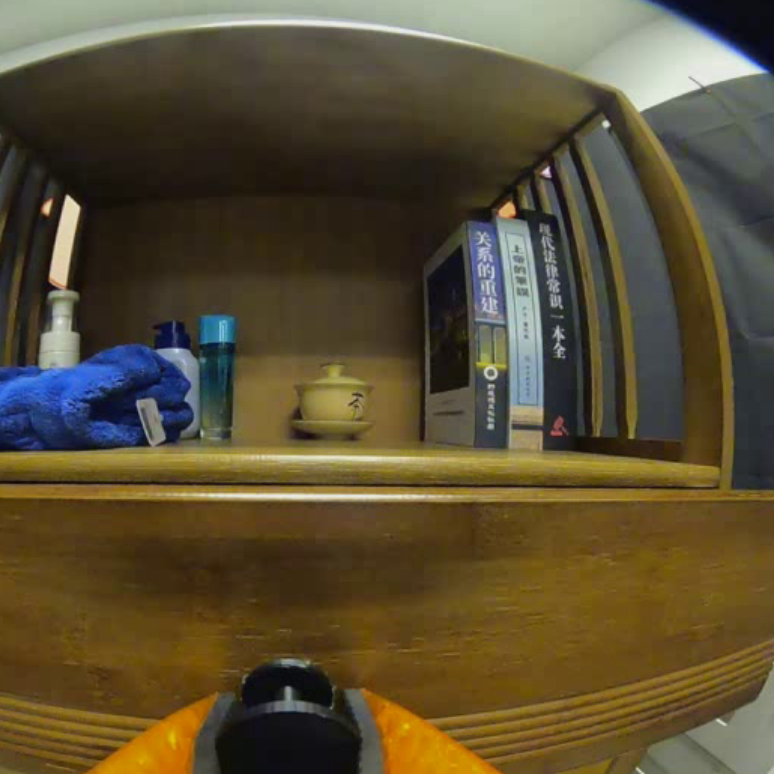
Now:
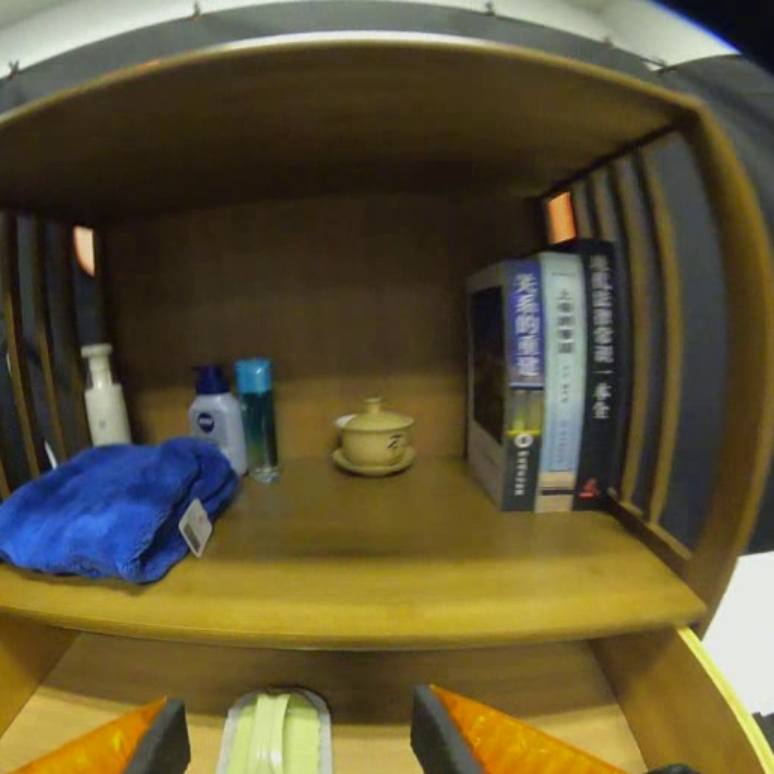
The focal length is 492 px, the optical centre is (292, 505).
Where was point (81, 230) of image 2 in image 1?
[72, 202]
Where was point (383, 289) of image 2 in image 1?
[344, 277]
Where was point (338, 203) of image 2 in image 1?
[311, 204]
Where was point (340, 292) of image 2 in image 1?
[303, 277]
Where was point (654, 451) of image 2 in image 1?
[618, 369]
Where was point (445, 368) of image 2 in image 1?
[402, 351]
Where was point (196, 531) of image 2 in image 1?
[149, 427]
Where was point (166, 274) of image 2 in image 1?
[141, 251]
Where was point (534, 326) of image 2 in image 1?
[492, 273]
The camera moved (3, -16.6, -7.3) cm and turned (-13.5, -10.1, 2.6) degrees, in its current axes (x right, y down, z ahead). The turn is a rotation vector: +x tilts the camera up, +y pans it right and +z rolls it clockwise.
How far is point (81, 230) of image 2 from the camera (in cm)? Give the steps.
Match in image 1: (72, 202)
Lens distortion: too large to triangulate
Depth ≈ 49.1 cm
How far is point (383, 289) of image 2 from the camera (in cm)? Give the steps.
Match in image 1: (344, 277)
Lens distortion: too large to triangulate
Depth ≈ 52.9 cm
